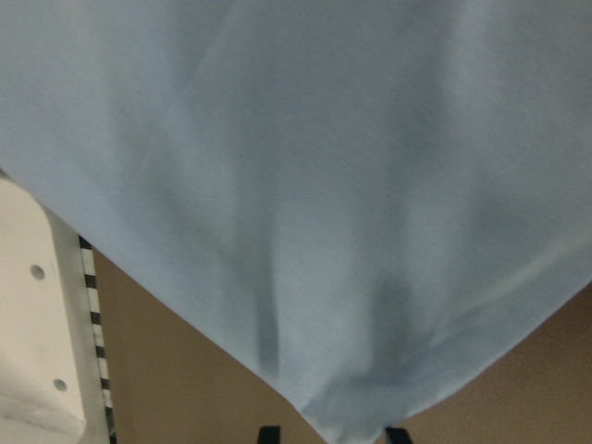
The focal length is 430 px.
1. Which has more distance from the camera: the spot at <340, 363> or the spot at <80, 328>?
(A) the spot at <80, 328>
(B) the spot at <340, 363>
(A)
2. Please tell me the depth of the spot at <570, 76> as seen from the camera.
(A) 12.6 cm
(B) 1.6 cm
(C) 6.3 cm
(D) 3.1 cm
(A)
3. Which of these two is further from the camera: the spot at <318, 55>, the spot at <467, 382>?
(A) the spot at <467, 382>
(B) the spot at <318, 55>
(A)
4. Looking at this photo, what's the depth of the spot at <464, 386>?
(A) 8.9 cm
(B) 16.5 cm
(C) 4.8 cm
(B)
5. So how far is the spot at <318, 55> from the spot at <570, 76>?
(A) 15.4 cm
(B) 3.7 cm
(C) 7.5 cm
(C)
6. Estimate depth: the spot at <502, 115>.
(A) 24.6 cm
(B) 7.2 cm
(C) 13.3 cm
(C)
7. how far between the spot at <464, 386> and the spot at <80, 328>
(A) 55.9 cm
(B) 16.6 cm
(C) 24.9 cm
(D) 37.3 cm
(B)
